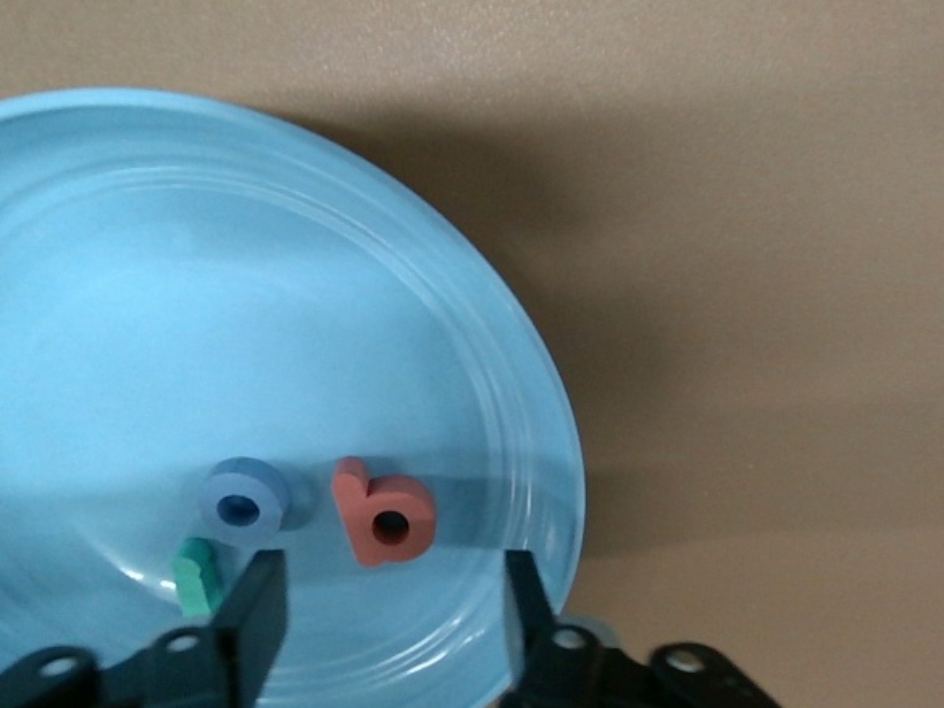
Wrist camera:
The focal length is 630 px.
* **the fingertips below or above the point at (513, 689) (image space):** above
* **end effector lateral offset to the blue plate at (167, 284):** 5.6 cm to the left
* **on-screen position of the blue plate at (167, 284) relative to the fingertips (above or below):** above
